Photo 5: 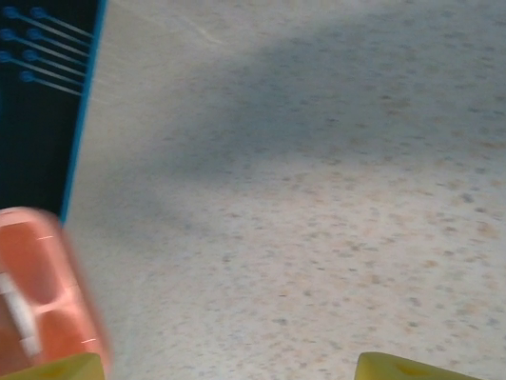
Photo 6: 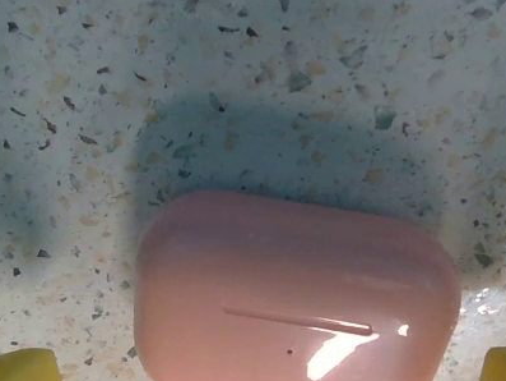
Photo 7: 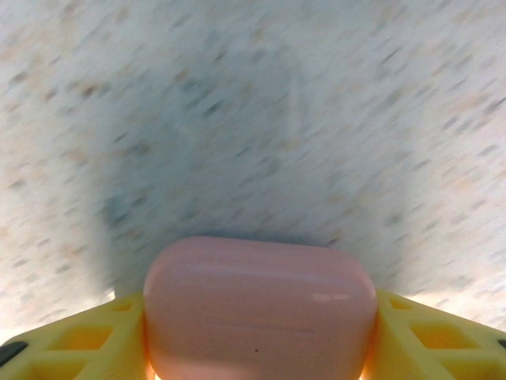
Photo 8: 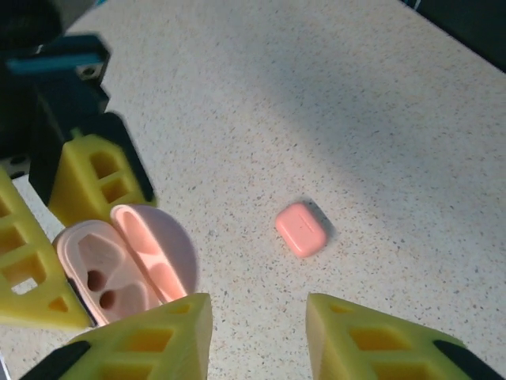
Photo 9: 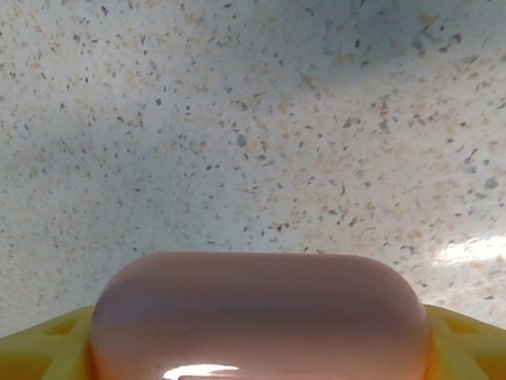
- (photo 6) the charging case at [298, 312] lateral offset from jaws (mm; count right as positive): +5
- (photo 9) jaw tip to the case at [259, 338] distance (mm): 24
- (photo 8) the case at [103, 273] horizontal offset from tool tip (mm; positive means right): -56
